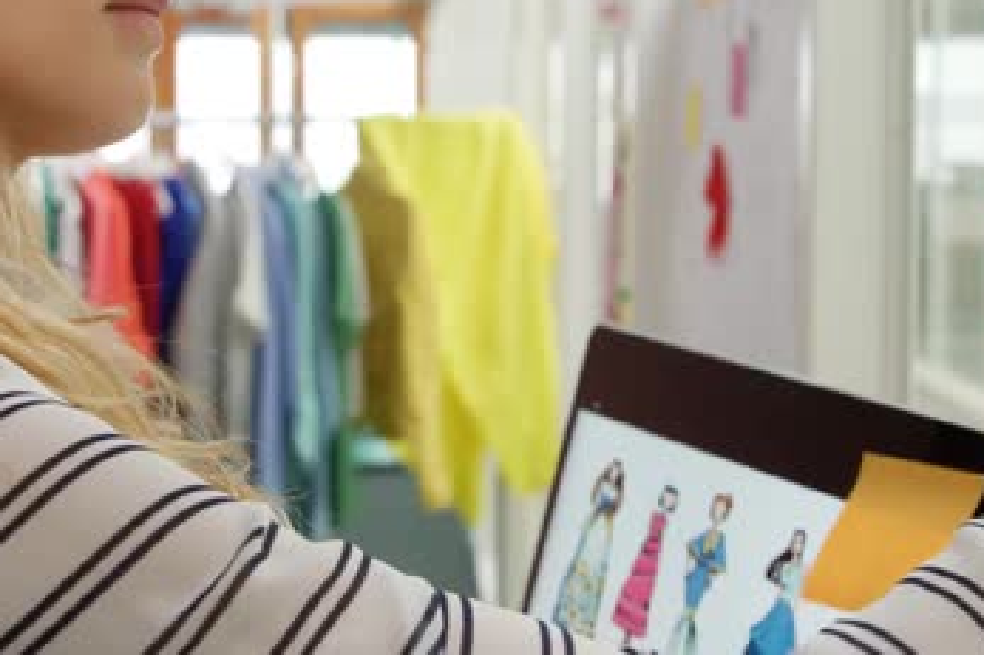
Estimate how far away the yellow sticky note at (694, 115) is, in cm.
185.0
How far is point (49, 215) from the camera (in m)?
3.172
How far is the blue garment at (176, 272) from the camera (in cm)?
339.6
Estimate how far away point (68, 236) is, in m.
3.238
